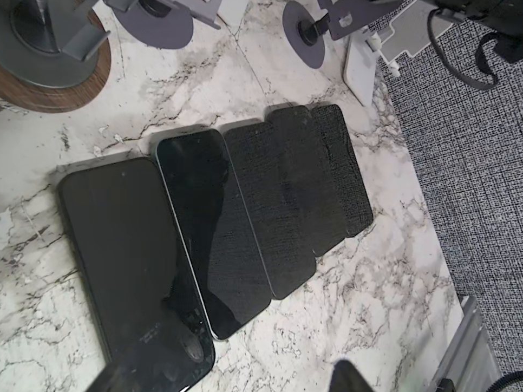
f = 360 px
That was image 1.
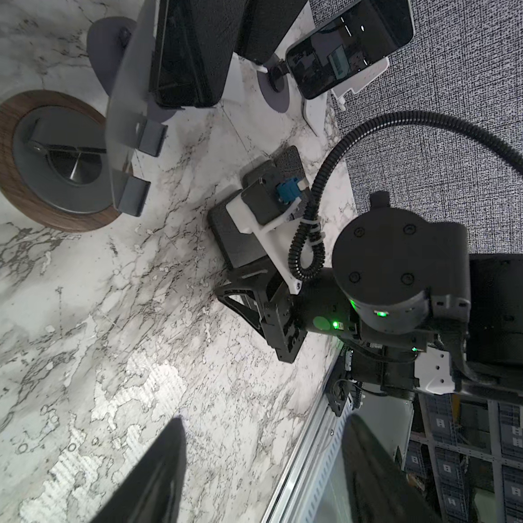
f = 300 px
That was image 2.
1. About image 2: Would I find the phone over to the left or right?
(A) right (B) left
A
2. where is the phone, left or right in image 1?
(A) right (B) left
B
